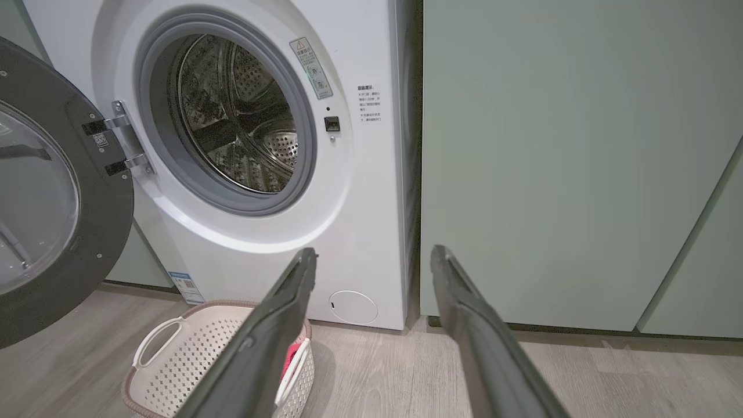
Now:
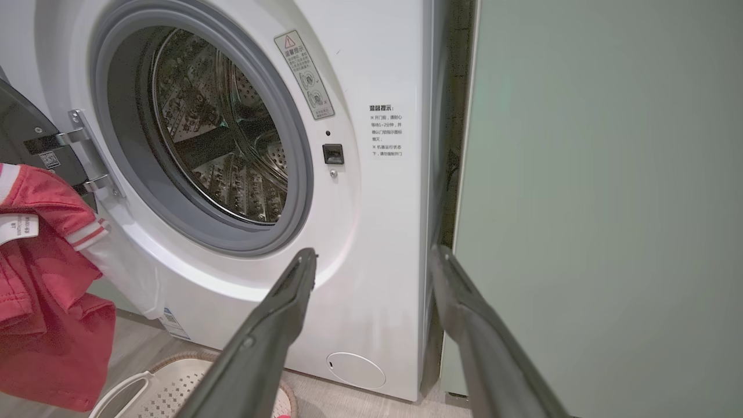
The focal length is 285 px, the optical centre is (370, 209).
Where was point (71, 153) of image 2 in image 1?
[113, 136]
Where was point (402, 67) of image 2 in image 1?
[378, 59]
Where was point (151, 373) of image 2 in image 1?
[183, 318]
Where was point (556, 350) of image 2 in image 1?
[499, 263]
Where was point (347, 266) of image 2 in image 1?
[344, 210]
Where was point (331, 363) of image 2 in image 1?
[332, 304]
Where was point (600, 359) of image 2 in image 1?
[531, 266]
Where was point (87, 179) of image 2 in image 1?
[125, 157]
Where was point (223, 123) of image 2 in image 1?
[224, 116]
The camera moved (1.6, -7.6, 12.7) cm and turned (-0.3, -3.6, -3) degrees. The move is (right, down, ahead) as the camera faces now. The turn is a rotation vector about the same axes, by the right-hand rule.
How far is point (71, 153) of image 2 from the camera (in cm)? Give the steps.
Match in image 1: (113, 136)
Lens distortion: too large to triangulate
Estimated depth ≈ 39.7 cm
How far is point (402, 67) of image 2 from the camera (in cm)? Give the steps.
Match in image 1: (378, 59)
Lens distortion: small
Corrected for the turn = (378, 59) rotated by (0.3, 3.6, 3) degrees = (404, 57)
Parallax in y = 57 − 67 = -10 px
Pixels from centre = 57 − 209 = -152 px
Depth = (focal length × move down − pixels from centre × move ahead) / parallax = (285 × (-7.6) − (-152) × 12.7) / (-10) = (-2166 − (-1930.4)) / (-10) = -235.6 / (-10) = 23.6 cm
